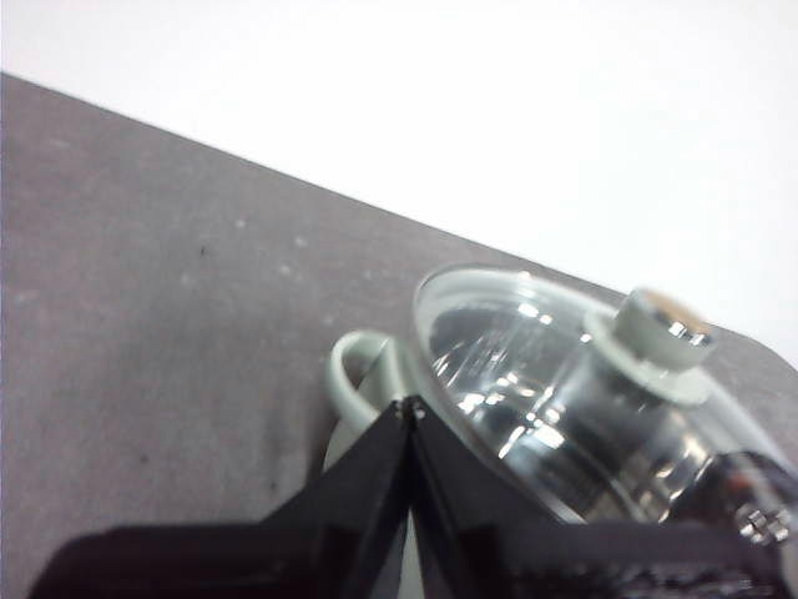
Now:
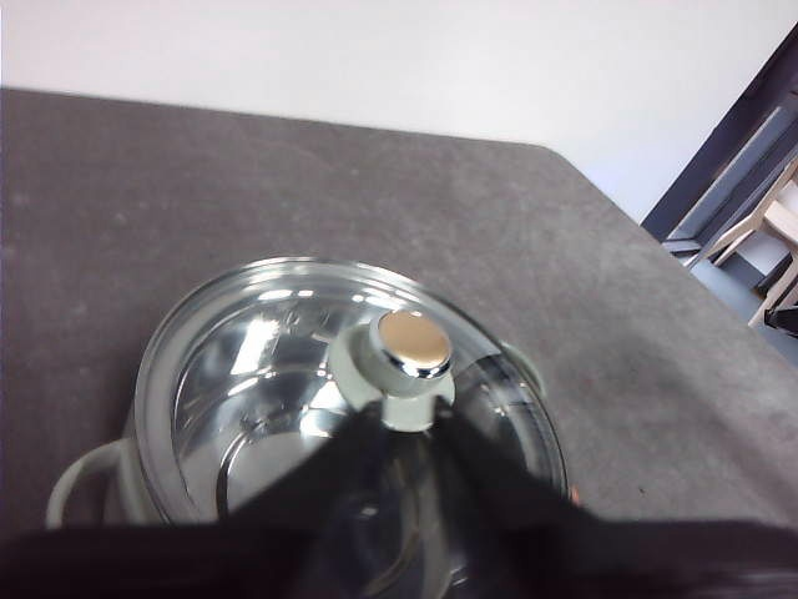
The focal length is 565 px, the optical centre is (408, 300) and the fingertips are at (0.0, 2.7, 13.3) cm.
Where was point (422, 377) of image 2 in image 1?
[685, 339]
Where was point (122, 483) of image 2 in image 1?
[385, 371]
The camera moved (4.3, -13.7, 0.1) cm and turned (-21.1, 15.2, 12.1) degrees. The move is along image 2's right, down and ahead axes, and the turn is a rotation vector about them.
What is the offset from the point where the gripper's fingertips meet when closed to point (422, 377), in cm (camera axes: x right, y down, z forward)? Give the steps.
Match in image 1: (685, 339)
Lens distortion: small
Corrected for the turn = (685, 339) rotated by (21.1, -15.2, -12.1) degrees = (507, 89)
Shift in y = 89 - 377 = -288 px
Pixels from centre = 89 - 300 = -211 px
Depth = (focal length × move down - pixels from centre × move ahead) / shift = (565 × (-13.7) - (-211) × 0.1) / (-288) = (-7740.5 - (-21.1)) / (-288) = -7719.4 / (-288) = 26.8 cm
Right of the camera = (x - centre x) × depth / focal length = (422 - 408) × 26.8 / 565 = 0.7 cm
Down from the camera = (y - centre y) × depth / focal length = (377 - 300) × 26.8 / 565 = 3.7 cm
From the fingertips = (right, down, depth) - fingertips = (0.7, 3.7, 26.8) - (0.0, 2.7, 13.3) = (0.7, 1.0, 13.5) cm
Between the fingers? no
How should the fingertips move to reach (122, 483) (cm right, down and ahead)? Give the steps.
Match in image 1: (385, 371)
Lens distortion: small
Corrected for the turn = (385, 371) rotated by (21.1, -15.2, -12.1) degrees = (220, 179)
Shift in y = 179 - 483 = -304 px
Pixels from centre = 179 - 300 = -121 px
Depth = (focal length × move down - pixels from centre × move ahead) / shift = (565 × (-13.7) - (-121) × 0.1) / (-304) = (-7740.5 - (-12.1)) / (-304) = -7728.4 / (-304) = 25.4 cm
Right of the camera ≈ -12.7 cm
Down from the camera ≈ 8.2 cm
From the fingertips = (right, down, depth) - fingertips = (-12.7, 8.2, 25.4) - (0.0, 2.7, 13.3) = (-12.7, 5.5, 12.1) cm
Between the fingers? no
